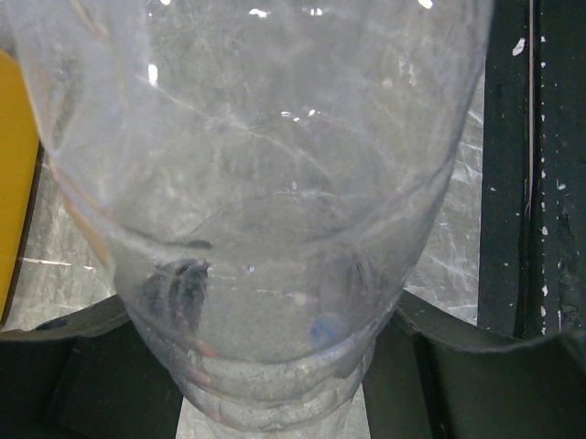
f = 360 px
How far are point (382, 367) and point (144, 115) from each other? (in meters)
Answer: 0.266 m
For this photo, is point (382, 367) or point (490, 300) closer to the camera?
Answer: Point (382, 367)
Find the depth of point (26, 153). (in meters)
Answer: 0.331 m
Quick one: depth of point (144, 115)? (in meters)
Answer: 0.284 m
